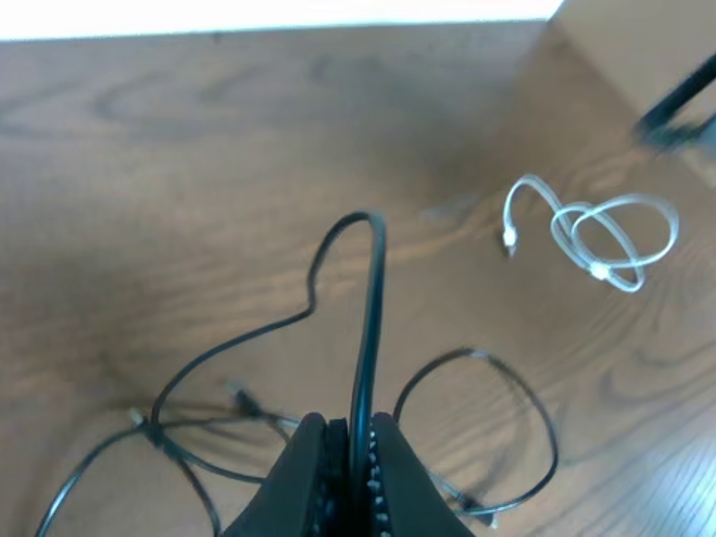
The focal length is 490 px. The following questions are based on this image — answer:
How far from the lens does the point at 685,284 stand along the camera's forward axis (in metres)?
0.604

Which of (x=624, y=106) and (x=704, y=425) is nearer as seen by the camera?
(x=704, y=425)

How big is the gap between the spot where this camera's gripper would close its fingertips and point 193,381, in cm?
27.2

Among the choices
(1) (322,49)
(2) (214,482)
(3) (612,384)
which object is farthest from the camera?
(1) (322,49)

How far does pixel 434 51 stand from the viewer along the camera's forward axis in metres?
0.683

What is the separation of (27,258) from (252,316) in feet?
0.543

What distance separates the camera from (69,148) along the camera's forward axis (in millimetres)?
398

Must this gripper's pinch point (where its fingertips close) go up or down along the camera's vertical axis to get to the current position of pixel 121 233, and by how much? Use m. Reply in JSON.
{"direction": "up", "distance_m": 0.061}

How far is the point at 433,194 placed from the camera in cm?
52.6

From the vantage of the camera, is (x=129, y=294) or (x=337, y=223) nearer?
(x=129, y=294)

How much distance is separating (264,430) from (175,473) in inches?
2.49

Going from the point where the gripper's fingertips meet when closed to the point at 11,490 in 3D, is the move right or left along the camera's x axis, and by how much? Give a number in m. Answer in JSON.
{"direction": "left", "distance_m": 0.196}

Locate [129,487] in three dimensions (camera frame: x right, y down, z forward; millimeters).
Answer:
(-141, 134, 292)

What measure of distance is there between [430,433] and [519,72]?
58.7 centimetres

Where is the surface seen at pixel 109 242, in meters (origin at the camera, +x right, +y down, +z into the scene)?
(-0.192, -0.020, 0.369)

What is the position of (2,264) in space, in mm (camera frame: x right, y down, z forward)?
(-250, -3, 332)

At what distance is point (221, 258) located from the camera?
1.299 feet

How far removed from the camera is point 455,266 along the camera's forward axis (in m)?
0.483

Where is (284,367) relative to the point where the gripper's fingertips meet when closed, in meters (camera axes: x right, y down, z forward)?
(-0.053, 0.041, 0.272)

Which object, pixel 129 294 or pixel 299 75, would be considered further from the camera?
pixel 299 75

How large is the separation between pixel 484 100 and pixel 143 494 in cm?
60.0

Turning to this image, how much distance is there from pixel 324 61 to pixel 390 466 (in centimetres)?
58.3

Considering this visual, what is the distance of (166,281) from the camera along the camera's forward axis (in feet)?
1.211

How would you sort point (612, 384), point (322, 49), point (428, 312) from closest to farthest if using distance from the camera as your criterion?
point (428, 312) → point (612, 384) → point (322, 49)

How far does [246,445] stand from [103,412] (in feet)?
0.312

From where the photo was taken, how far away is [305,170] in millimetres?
479

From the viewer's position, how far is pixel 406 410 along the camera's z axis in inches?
15.13
